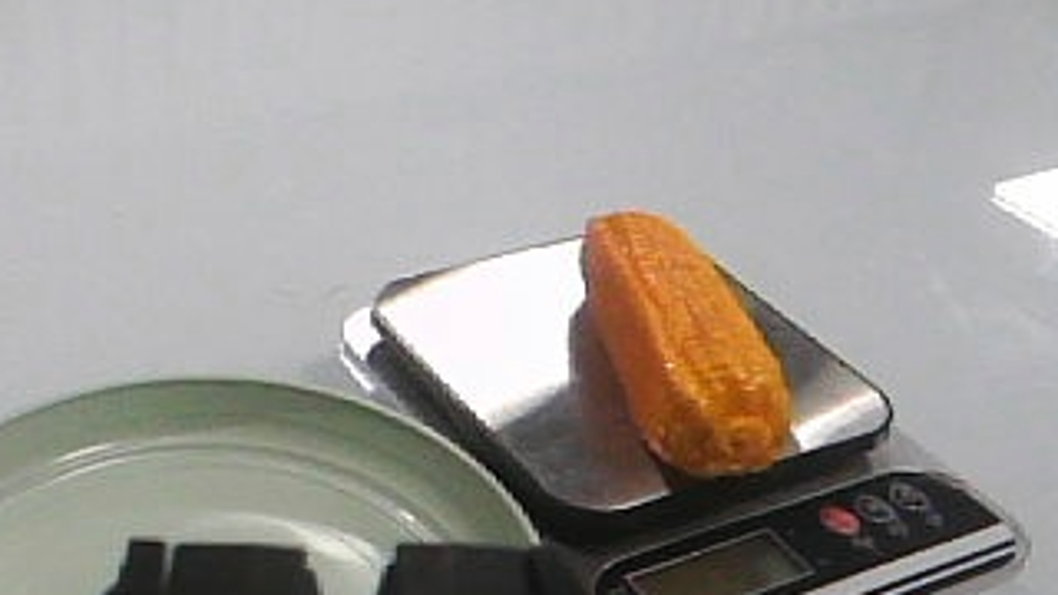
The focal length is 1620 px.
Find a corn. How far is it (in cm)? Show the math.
Pixel: (709, 395)
Edge pixels: (615, 375), (745, 309)
Apparent span = √((745 - 615)² + (375 - 309)²) = 146 px
True span ≈ 4.6 cm
Depth = focal length · true span / apparent span = 1620 · 4.6 / 146 = 51.0 cm
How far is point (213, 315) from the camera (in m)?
0.628
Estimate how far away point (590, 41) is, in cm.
88.2
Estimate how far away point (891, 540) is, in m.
0.499
